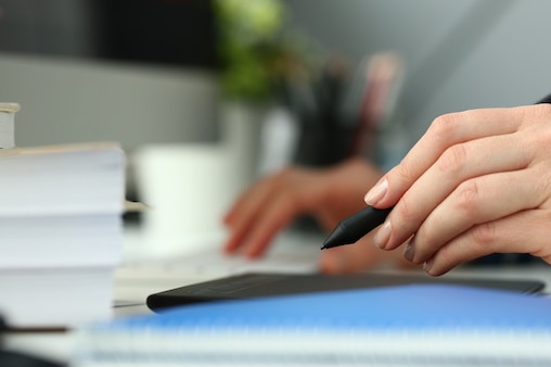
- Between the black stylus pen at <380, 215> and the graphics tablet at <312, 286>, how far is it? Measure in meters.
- 0.048 m
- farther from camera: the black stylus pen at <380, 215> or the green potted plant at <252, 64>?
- The green potted plant
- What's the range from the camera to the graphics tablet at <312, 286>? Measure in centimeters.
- 59.9 cm
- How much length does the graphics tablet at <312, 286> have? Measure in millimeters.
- 193 mm
